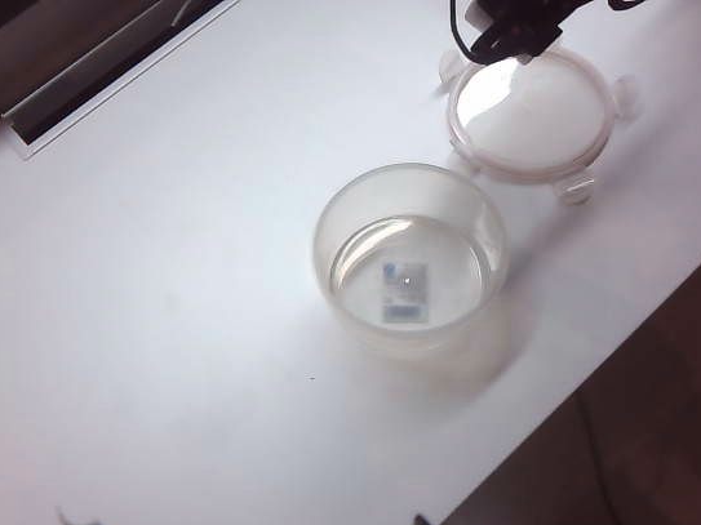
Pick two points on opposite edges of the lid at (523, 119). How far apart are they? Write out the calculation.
Actual size: about 15.9 cm
Endpoints: (451, 132), (614, 104)
Size in the image = sqrt((614 - 451)^2 + (132 - 104)^2) = 165 px
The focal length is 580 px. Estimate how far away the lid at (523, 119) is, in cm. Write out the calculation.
Depth = focal length * actual size / size in the image = 580 * 15.9 / 165 = 55.9 cm
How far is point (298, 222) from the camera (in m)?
0.567
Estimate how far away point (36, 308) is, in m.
0.565
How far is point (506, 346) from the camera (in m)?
0.502
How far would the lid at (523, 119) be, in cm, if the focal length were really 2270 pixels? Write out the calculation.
Depth = focal length * actual size / size in the image = 2270 * 15.9 / 165 = 218.7 cm
